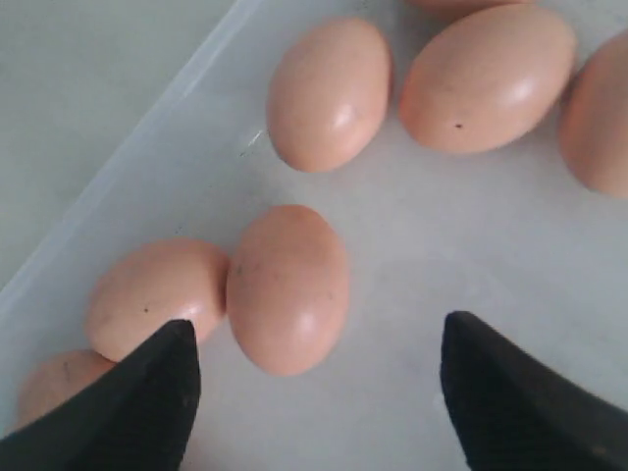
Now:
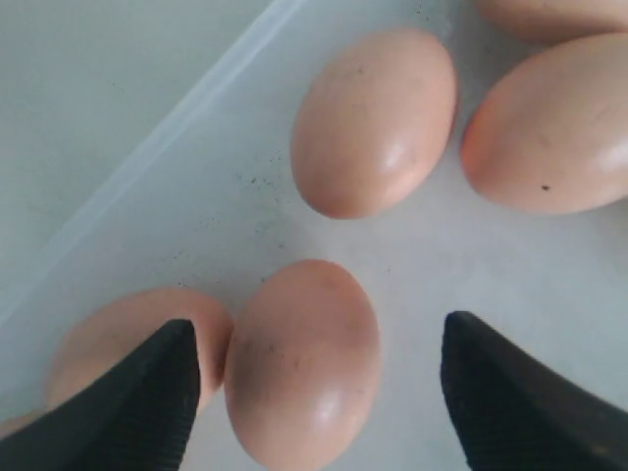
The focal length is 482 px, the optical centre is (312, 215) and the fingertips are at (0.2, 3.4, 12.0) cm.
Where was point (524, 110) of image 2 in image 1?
[437, 68]
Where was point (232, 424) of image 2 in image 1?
[236, 340]
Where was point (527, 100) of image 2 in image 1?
[438, 61]
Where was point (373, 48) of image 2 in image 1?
[321, 33]
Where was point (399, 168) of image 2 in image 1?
[350, 124]
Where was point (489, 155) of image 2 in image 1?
[416, 107]
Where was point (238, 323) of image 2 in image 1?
[234, 258]
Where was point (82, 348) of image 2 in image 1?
[113, 288]
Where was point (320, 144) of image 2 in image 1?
[286, 110]
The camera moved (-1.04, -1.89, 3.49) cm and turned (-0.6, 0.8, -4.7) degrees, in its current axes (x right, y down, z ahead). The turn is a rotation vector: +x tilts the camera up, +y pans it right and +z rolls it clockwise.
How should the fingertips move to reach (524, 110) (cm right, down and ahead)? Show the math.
Match in image 1: (437, 68)
Lens distortion: small
Without the rotation = (437, 68) rotated by (0.6, -0.8, 4.7) degrees = (442, 73)
Parallax in x = 442 - 524 = -82 px
Pixels from centre = 442 - 312 = 130 px
Depth = (focal length · move right - pixels from centre · move ahead) / parallax = (482 · (-1.04) - 130 · 3.49) / (-82) = (-501.28 - 453.7) / (-82) = -954.98 / (-82) = 11.6 cm
Right of the camera = (x - centre x) · depth / focal length = (524 - 312) · 11.6 / 482 = 5.1 cm
Down from the camera = (y - centre y) · depth / focal length = (110 - 215) · 11.6 / 482 = -2.5 cm
Offset = (right, down, depth) - fingertips = (5.1, -2.5, 11.6) - (0.2, 3.4, 12.0) = (4.9, -5.9, -0.4) cm
Between the fingers? no
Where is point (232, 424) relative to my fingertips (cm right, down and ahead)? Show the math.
Match in image 1: (236, 340)
Lens distortion: small
Without the rotation = (236, 340) rotated by (0.6, -0.8, 4.7) degrees = (220, 328)
Parallax in y = 328 - 424 = -96 px
Pixels from centre = 328 - 215 = 113 px
Depth = (focal length · move down - pixels from centre · move ahead) / parallax = (482 · (-1.89) - 113 · 3.49) / (-96) = (-910.98 - 394.37) / (-96) = -1305.35 / (-96) = 13.6 cm
Right of the camera = (x - centre x) · depth / focal length = (232 - 312) · 13.6 / 482 = -2.3 cm
Down from the camera = (y - centre y) · depth / focal length = (424 - 215) · 13.6 / 482 = 5.9 cm
Offset = (right, down, depth) - fingertips = (-2.3, 5.9, 13.6) - (0.2, 3.4, 12.0) = (-2.5, 2.5, 1.6) cm
Between the fingers? no
